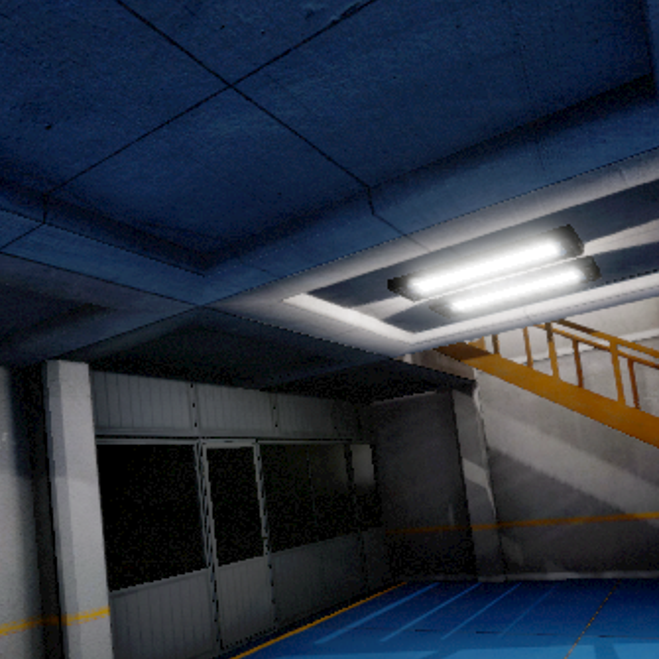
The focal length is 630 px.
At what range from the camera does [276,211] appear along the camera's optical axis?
4389mm

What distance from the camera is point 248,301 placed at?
18.5 ft

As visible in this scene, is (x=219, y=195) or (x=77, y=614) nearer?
(x=219, y=195)

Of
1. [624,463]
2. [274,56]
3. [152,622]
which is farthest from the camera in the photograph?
[624,463]

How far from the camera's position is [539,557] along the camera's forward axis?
1138 cm

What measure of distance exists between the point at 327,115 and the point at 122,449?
9.91m

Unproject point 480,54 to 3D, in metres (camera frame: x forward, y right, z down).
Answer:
(3.18, 0.66, -1.20)

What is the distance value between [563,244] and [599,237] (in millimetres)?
396

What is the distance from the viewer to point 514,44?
3.16 m

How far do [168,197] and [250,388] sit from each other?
20.3ft

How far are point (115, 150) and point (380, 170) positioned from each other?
1569 millimetres

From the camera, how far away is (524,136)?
3.82 m

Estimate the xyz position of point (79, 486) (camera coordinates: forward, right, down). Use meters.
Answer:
(6.40, -2.71, 1.71)

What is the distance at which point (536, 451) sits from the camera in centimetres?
1178

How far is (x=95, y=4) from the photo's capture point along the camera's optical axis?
8.23 feet

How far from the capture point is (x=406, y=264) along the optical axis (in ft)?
19.0

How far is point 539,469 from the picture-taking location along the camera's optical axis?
460 inches

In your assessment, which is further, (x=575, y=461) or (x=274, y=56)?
(x=575, y=461)

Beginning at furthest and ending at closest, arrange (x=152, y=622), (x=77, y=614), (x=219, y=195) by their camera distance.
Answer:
(x=152, y=622) → (x=77, y=614) → (x=219, y=195)

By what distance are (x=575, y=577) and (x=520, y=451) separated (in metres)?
2.42

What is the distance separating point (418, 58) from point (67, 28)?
150 centimetres

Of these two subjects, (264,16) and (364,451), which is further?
(364,451)

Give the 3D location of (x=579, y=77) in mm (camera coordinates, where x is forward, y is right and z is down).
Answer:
(3493, 1209, -1193)
